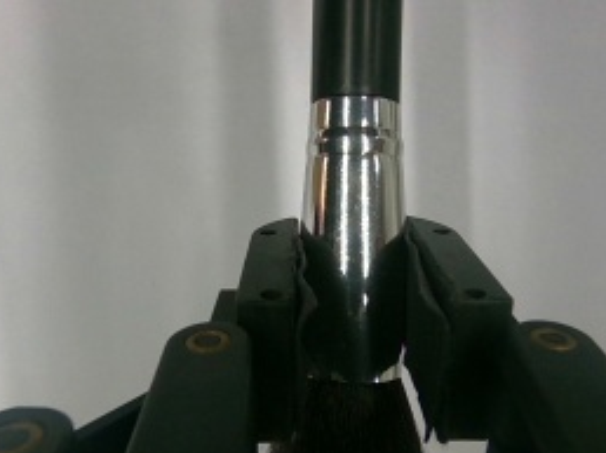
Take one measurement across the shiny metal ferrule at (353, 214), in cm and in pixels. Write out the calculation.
True size ≈ 4.4 cm
Edge pixels: (353, 97), (353, 348)
Apparent size = 348 - 97 = 251 px
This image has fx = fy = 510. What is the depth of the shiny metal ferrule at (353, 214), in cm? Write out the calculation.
Distance from the camera = focal length × true size / apparent size = 510 × 4.4 / 251 = 8.9 cm
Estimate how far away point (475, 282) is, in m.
0.083
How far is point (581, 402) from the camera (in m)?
0.062
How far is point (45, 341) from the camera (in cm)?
17.9
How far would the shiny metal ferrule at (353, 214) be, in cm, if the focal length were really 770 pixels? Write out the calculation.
Distance from the camera = focal length × true size / apparent size = 770 × 4.4 / 251 = 13.5 cm
